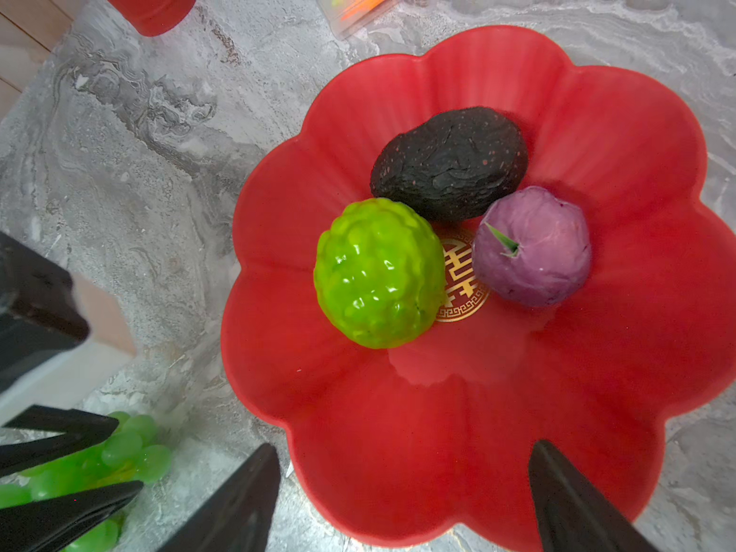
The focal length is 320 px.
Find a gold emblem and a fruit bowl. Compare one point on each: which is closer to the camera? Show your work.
Gold emblem: pixel (465, 290), depth ≈ 20.2 cm
Fruit bowl: pixel (414, 424), depth ≈ 17.0 cm
Compare the depths: 17.0 < 20.2
Closer: fruit bowl
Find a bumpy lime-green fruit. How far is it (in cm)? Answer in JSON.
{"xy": [380, 261], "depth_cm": 14.5}
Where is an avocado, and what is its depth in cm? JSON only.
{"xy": [449, 166], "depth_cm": 17.1}
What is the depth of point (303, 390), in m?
0.173
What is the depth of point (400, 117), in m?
0.213
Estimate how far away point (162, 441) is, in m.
0.230
